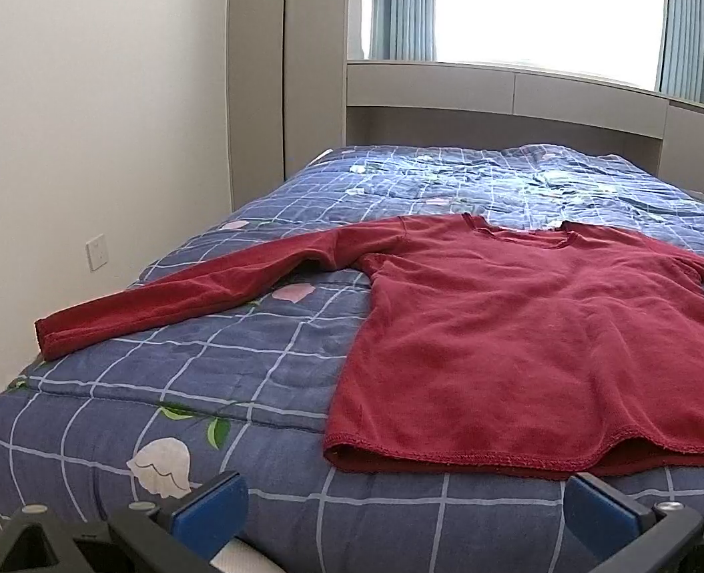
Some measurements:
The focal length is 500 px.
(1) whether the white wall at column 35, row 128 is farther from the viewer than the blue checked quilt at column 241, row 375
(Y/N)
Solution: Y
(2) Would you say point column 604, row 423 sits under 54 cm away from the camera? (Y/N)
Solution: Y
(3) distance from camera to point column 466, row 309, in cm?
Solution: approx. 44.5 cm
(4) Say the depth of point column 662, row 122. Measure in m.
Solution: approx. 1.743 m
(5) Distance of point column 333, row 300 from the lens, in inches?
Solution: approx. 19.0 in
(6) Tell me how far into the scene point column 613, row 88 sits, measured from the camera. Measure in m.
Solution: approx. 1.757 m
